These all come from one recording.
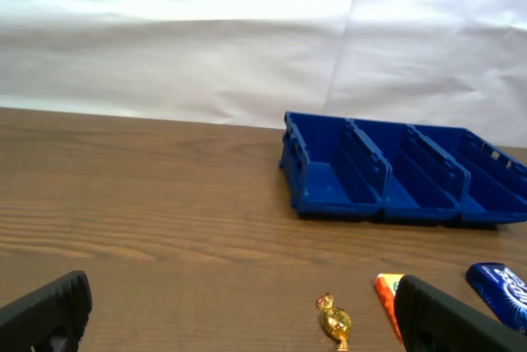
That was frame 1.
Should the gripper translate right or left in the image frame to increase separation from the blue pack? left
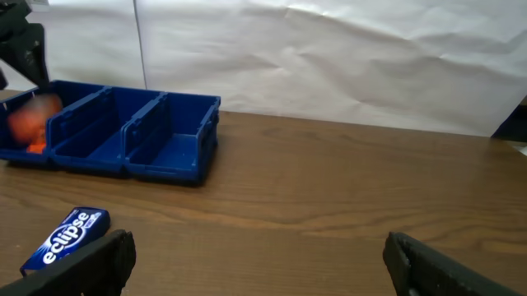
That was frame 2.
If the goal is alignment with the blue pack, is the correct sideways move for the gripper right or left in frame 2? left
